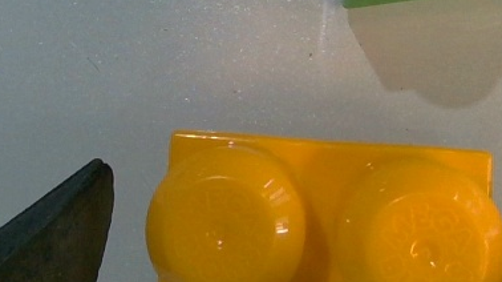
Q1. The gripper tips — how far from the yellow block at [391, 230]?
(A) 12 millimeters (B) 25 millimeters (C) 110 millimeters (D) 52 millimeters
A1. (B) 25 millimeters

